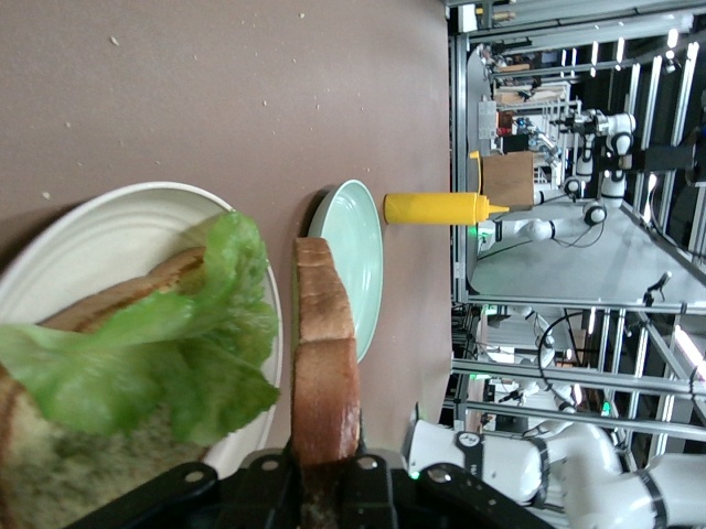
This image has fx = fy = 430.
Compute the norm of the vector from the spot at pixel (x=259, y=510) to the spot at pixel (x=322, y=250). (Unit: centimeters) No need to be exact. 10 cm
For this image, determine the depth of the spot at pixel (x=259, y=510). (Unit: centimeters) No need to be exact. 9 cm
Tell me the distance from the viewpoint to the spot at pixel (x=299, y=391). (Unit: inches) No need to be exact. 5 in
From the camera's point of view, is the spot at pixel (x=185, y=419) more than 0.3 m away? no
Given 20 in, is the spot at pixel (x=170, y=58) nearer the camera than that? yes
